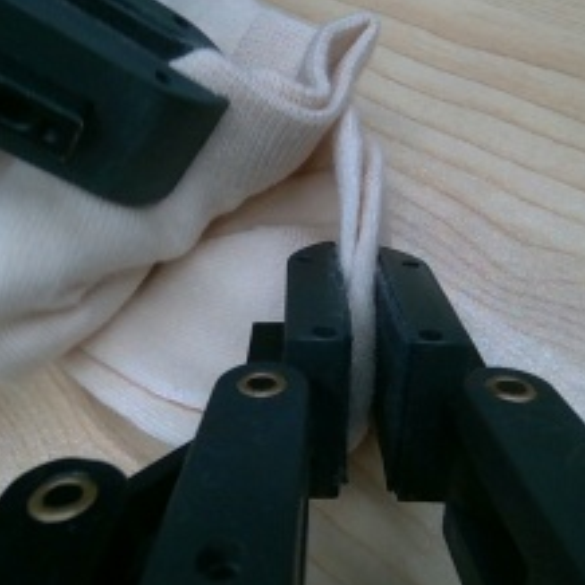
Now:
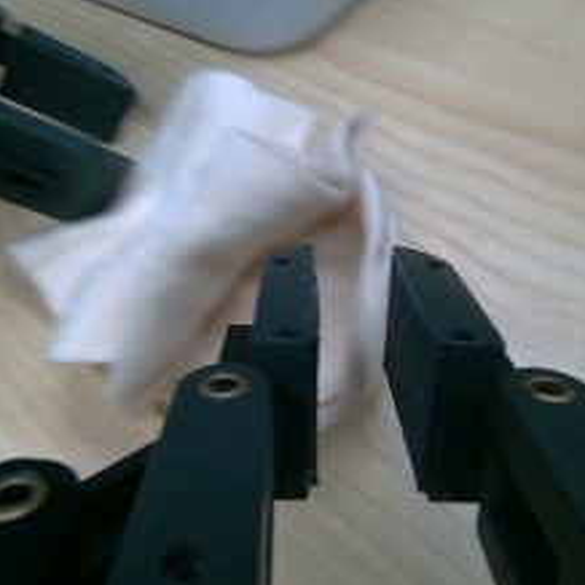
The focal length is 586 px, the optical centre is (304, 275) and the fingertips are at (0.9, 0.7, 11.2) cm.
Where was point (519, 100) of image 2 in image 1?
[533, 23]
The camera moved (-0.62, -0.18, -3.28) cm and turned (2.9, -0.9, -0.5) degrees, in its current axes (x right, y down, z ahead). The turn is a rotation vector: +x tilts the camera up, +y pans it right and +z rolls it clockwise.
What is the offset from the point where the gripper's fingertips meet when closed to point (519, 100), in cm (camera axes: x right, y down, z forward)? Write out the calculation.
Match in image 1: (533, 23)
Lens distortion: small
With the camera's turn undone = (533, 23) rotated by (-2.9, 0.9, 0.5) degrees = (541, 58)
Disparity in y = 58 - 100 = -42 px
Pixels from centre = 58 - 275 = -217 px
Depth = (focal length × move down - pixels from centre × move ahead) / disparity = (586 × (-0.18) - (-217) × (-3.28)) / (-42) = (-105.48 - 711.76) / (-42) = -817.24 / (-42) = 19.5 cm
Right of the camera = (x - centre x) × depth / focal length = (519 - 304) × 19.5 / 586 = 7.2 cm
Down from the camera = (y - centre y) × depth / focal length = (100 - 275) × 19.5 / 586 = -5.8 cm
Offset = (right, down, depth) - fingertips = (7.2, -5.8, 19.5) - (0.9, 0.7, 11.2) = (6.3, -6.5, 8.3) cm
Is that point where the fingertips would close? no
